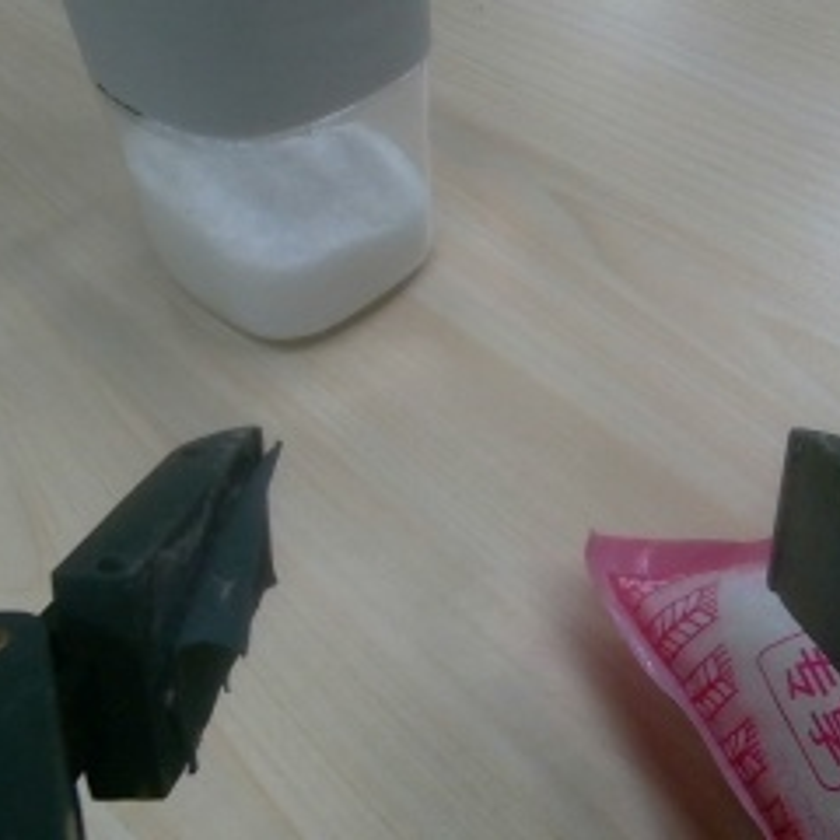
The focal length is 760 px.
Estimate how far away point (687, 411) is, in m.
0.20
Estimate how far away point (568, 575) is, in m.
0.17
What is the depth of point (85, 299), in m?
0.23
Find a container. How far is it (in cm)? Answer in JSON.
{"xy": [264, 92], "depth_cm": 16.1}
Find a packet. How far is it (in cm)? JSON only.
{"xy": [824, 778], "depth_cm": 12.0}
